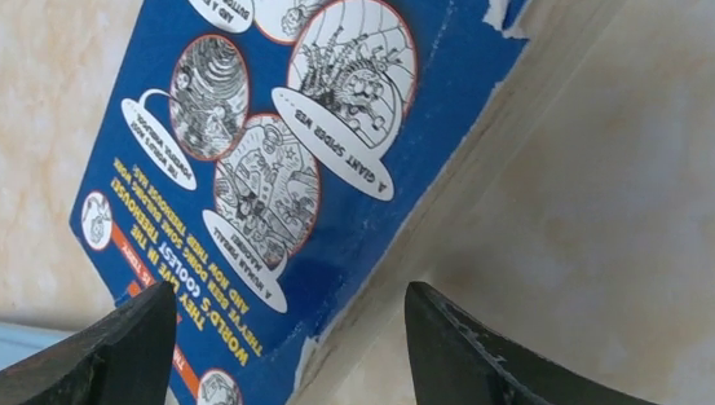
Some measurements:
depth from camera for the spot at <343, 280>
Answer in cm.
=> 14.1
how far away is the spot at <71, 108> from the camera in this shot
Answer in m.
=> 0.262
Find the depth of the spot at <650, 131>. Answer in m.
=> 0.126
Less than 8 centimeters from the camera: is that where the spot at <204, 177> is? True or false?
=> false
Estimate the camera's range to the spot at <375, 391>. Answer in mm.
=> 170
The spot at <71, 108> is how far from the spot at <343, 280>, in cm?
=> 19.4
